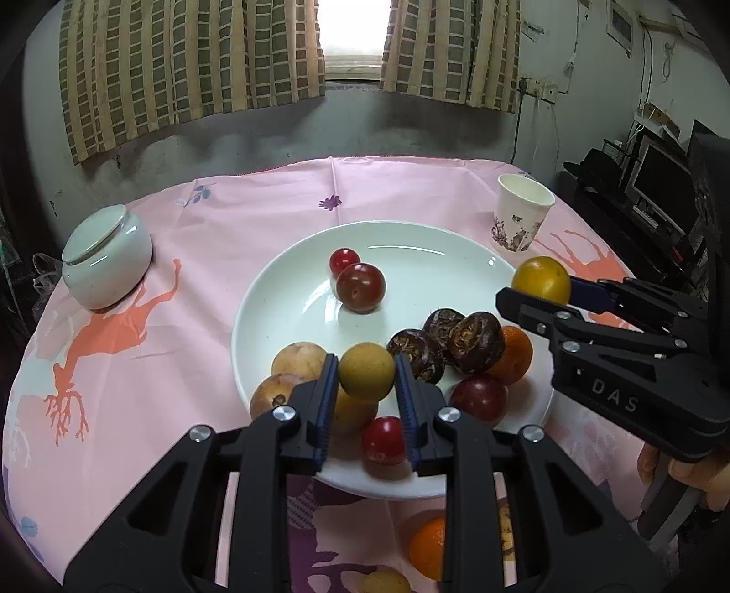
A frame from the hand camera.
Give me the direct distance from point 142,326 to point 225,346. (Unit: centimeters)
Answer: 10.7 cm
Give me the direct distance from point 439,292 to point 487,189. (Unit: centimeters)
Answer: 25.5 cm
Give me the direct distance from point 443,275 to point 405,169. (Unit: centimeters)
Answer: 25.5 cm
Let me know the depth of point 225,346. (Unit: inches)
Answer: Roughly 8.3 in from the viewpoint.
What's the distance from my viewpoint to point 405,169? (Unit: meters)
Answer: That's 0.442 m.
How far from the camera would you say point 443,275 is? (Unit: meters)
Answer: Approximately 0.272 m.
